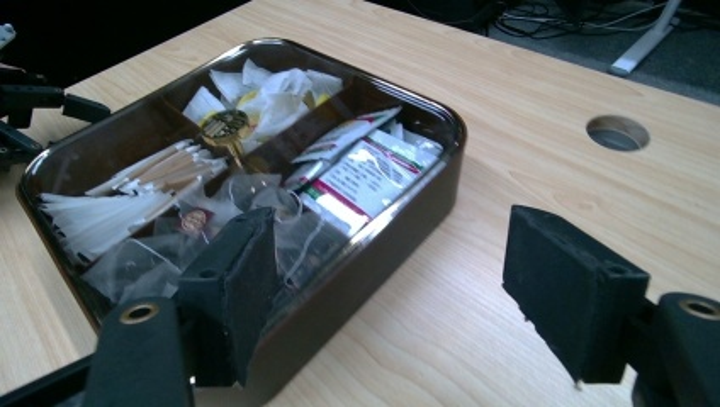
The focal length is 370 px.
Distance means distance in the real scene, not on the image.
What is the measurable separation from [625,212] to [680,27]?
1903 millimetres

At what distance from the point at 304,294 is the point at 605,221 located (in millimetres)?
229

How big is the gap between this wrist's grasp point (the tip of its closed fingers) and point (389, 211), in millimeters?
102

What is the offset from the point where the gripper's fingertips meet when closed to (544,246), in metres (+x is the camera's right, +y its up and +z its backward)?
(0.033, -0.001, 0.030)

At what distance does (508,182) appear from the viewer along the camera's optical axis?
0.303m

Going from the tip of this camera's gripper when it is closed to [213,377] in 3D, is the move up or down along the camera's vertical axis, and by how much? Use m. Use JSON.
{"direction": "down", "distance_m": 0.024}

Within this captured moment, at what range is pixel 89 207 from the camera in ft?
0.830

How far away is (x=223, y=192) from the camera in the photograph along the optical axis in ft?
0.810

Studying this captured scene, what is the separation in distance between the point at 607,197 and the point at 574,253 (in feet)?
0.849

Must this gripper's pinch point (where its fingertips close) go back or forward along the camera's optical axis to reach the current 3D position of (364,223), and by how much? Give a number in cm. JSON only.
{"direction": "forward", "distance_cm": 11.5}

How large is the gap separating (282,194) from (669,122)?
346mm

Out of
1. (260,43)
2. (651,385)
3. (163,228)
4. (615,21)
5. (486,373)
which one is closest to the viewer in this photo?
(651,385)

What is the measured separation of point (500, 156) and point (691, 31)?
6.204 feet

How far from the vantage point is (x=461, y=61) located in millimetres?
419

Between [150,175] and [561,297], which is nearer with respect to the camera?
[561,297]

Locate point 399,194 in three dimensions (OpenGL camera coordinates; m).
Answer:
(0.025, 0.006, -0.222)

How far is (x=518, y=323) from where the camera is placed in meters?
0.231

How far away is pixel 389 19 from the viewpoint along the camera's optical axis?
0.501m

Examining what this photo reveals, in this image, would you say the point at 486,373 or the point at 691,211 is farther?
the point at 691,211

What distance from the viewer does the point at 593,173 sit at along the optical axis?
0.985 ft

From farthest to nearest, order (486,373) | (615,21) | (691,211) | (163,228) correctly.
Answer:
(615,21) > (691,211) > (163,228) > (486,373)

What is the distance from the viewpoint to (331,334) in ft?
0.760

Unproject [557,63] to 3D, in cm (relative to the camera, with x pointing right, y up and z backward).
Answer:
(21.7, 15.4, -39.9)

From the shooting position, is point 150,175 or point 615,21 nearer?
point 150,175

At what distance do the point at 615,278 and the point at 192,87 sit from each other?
0.360 meters

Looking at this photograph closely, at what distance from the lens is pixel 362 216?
232 millimetres

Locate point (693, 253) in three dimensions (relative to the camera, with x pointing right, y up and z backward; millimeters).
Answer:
(228, -33, -249)
